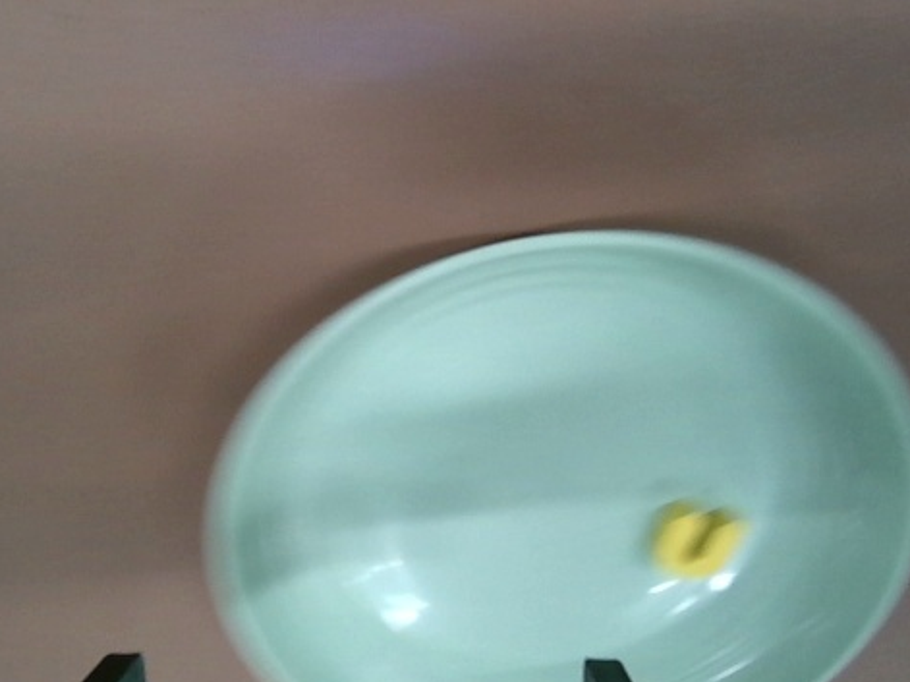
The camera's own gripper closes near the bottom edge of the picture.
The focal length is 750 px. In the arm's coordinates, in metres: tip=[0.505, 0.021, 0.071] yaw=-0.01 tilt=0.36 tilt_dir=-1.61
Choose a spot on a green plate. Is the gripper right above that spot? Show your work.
Green plate: at (447, 482)
Where the gripper would land: (383, 495)
Offset right in the image ≈ 0.020 m
Offset up in the image ≈ 0.004 m
Image right, in the arm's axes = (cos(yaw), sin(yaw)) = (cos(-0.01), sin(-0.01)) = (1.000, -0.010)
Image up, in the arm's axes = (-sin(yaw), cos(yaw)) = (0.010, 1.000)
Move = offset right × image right + offset up × image up = 0.020 × (1.000, -0.010) + 0.004 × (0.010, 1.000) = (0.020, 0.004) m
Target = tip + move = (0.505, 0.021) + (0.020, 0.004) = (0.525, 0.025) m
Length of the move = √(0.020² + 0.004²) = 0.02040 m
Lined up (within 0.02 m)? 0.02040 ≥ 0.02, so no
